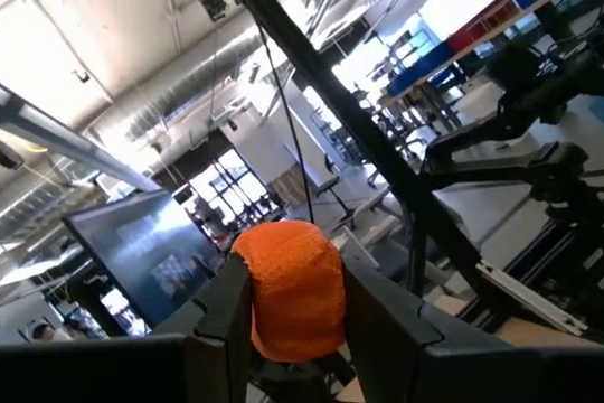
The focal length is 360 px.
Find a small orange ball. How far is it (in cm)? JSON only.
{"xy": [288, 288], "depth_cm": 9.2}
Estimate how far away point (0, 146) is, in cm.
348.6
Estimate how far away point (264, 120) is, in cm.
538.4
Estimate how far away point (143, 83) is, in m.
4.117
